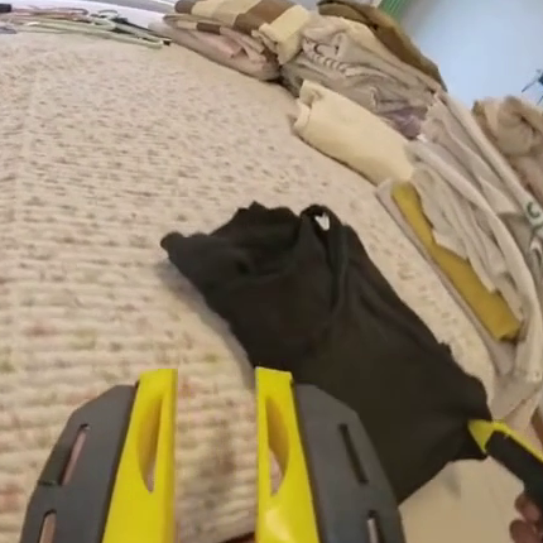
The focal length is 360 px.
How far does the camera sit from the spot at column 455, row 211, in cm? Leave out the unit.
51
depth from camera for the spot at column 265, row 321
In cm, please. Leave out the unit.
25
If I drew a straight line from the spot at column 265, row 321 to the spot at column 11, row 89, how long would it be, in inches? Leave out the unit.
19
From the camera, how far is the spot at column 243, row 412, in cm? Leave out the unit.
21
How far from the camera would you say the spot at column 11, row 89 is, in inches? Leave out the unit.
16
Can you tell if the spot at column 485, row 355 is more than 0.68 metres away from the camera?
no
